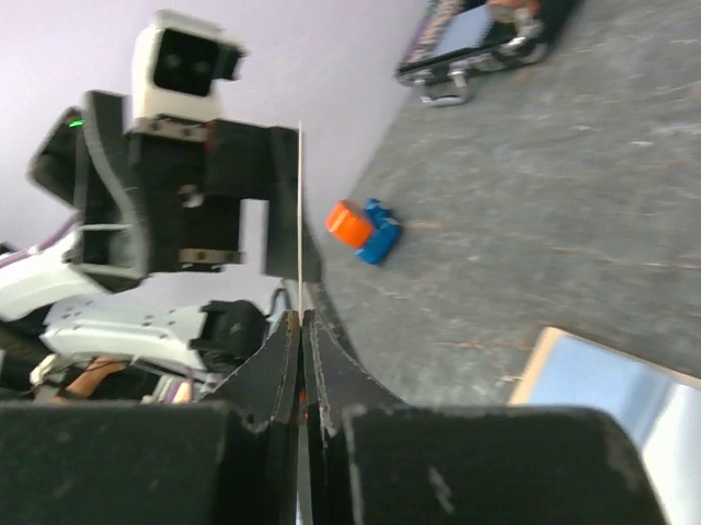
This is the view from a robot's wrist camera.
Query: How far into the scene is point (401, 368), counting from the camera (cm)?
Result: 44.7 cm
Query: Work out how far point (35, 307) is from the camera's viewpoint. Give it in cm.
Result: 49.0 cm
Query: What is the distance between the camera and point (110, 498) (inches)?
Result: 1.1 in
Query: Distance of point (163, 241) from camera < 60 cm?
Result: yep
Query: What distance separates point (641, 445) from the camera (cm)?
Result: 23.8 cm
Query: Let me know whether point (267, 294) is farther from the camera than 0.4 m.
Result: yep
